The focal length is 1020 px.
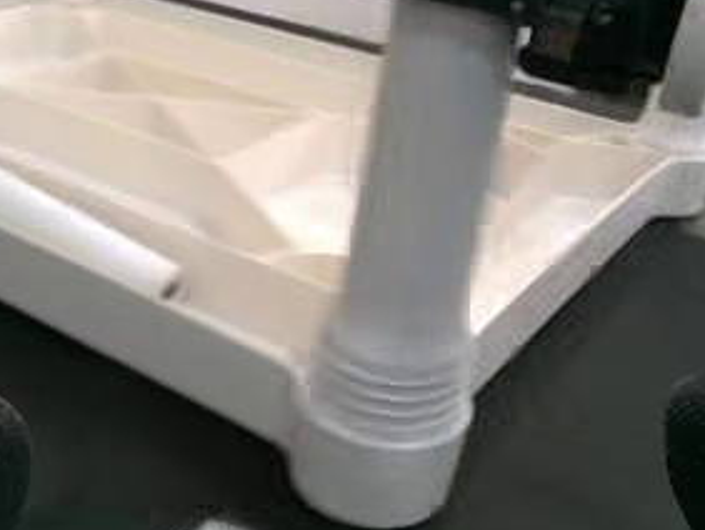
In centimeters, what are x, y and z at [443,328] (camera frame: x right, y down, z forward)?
(2.7, 2.0, 31.4)

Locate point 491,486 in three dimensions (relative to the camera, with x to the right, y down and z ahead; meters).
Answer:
(0.048, 0.079, 0.365)

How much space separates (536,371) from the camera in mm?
445

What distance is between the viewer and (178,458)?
13.80 inches

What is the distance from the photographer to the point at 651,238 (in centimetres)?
58.7

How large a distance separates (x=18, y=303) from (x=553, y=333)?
24.0cm

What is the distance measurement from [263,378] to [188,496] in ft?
0.155

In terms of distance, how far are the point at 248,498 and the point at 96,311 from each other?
0.330 ft

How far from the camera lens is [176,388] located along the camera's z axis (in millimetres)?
375

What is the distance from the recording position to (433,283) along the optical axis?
12.04 inches

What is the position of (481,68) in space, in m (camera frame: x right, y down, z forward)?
(0.034, -0.053, 0.279)

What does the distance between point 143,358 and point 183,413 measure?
0.027 m

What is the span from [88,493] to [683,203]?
1.338 feet

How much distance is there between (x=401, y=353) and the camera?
314 millimetres

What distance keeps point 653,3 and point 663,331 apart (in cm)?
27.9

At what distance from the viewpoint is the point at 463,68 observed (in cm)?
27.8

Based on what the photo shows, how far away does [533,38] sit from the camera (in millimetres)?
263

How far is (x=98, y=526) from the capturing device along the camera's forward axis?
0.317 metres
